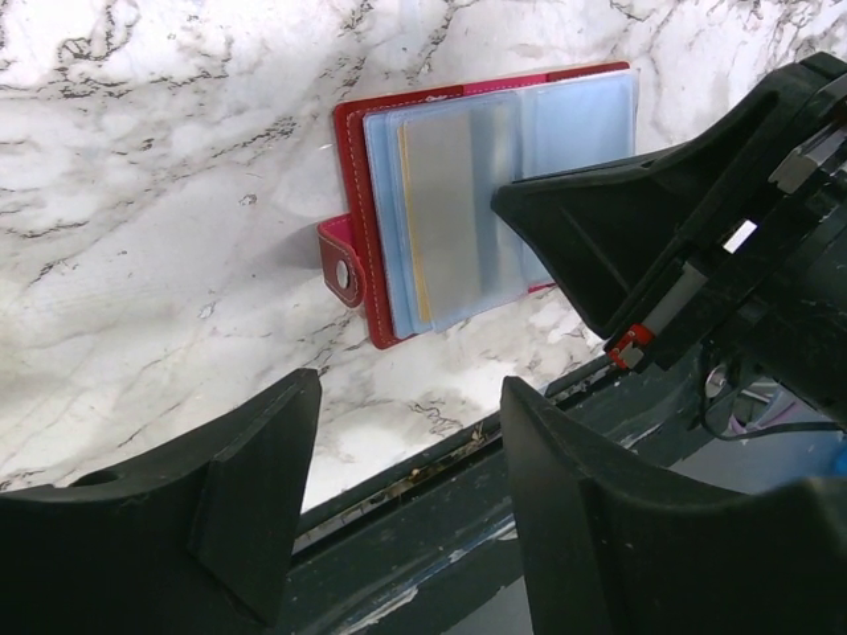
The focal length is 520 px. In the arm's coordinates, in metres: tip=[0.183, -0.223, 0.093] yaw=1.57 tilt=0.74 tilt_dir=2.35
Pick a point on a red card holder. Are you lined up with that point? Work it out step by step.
Red card holder: pixel (351, 258)
Spot straight below the gripper: (304, 308)
Error right in the image ≈ 0.006 m
Error up in the image ≈ 0.028 m
Image right, in the arm's axes = (cos(yaw), sin(yaw)) = (cos(1.57), sin(1.57)) = (0.001, 1.000)
Image up, in the arm's axes = (-sin(yaw), cos(yaw)) = (-1.000, 0.001)
Move = error right · image right + error up · image up = 0.006 · (0.001, 1.000) + 0.028 · (-1.000, 0.001) = (-0.028, 0.006) m
New position = tip + move = (0.183, -0.223) + (-0.028, 0.006) = (0.155, -0.217) m
Distance to move = √((-0.028)² + 0.006²) = 0.029 m
Lined up (within 0.02 m)? 0.029 ≥ 0.02, so no
